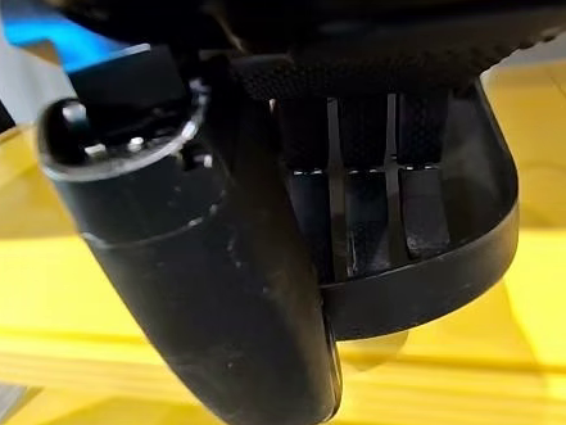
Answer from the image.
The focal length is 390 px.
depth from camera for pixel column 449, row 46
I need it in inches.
The camera is 2.2 inches from pixel column 449, row 46.

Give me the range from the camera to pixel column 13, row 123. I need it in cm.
Pixel column 13, row 123 sits about 78.3 centimeters away.

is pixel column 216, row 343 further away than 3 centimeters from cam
yes

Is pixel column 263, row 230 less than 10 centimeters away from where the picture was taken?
yes

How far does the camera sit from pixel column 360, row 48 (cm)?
About 5.4 centimeters from the camera.

